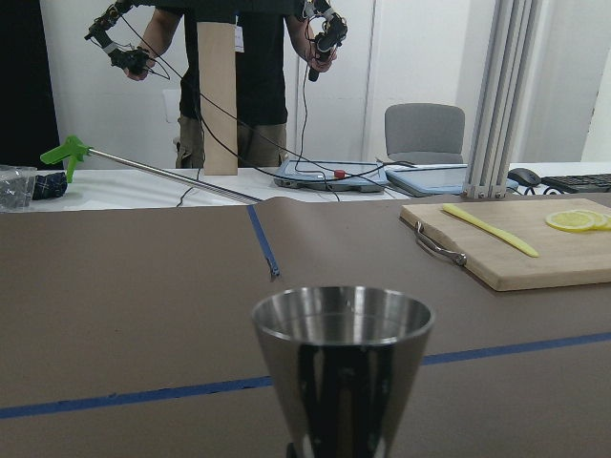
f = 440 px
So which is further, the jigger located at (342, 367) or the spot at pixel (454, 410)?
the spot at pixel (454, 410)
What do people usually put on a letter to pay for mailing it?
A postage stamp
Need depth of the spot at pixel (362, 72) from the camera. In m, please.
2.579 m
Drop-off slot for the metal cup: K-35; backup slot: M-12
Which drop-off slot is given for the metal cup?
K-35
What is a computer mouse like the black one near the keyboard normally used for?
It is used to move a pointer and click on things on a computer screen.
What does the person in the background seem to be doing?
Holding handheld devices with cables attached
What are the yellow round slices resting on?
A wooden cutting board
